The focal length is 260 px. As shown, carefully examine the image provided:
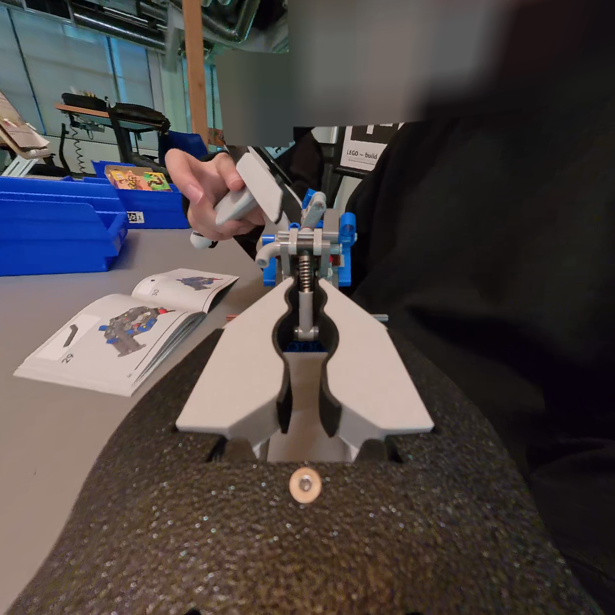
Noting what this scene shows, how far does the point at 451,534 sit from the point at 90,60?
7.572 metres

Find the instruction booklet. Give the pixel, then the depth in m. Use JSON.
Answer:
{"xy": [110, 332], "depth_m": 0.254}

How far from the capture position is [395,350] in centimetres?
8.7

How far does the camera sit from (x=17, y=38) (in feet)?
13.848

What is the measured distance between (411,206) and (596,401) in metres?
0.238

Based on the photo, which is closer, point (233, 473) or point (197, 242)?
point (233, 473)

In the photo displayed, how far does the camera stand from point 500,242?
0.231 meters

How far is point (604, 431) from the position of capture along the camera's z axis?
188mm

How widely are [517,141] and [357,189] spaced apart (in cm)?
21.7

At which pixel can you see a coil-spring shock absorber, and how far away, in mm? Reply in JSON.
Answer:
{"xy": [304, 271], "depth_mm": 128}

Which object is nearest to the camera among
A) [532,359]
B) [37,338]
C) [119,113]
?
[532,359]

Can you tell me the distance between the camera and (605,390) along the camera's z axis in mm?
193

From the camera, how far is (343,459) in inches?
7.39

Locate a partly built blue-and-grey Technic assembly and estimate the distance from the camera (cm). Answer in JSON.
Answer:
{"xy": [307, 246], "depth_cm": 12.7}

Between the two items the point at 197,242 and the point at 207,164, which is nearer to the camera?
the point at 207,164

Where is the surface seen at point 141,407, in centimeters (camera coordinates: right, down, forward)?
(-4.4, 2.6, 6.8)

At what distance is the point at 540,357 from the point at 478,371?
4.8 cm

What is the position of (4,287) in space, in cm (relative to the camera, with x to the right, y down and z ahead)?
(-38.8, -2.6, 33.0)

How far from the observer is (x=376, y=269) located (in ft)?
1.116

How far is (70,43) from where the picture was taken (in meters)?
4.486
